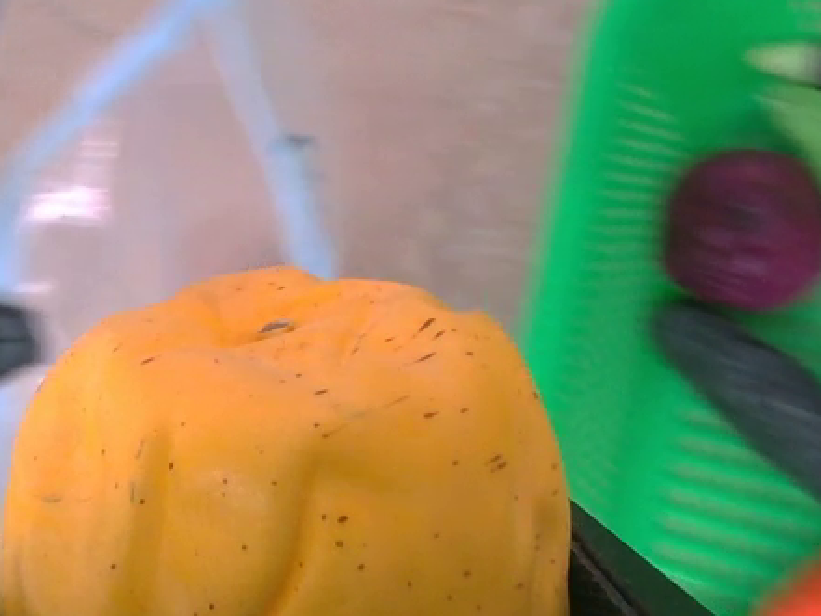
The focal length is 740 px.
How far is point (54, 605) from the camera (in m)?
0.068
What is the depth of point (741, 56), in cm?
31.0
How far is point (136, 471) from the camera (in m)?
0.069
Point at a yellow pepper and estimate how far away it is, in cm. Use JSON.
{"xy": [282, 514], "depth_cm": 6.5}
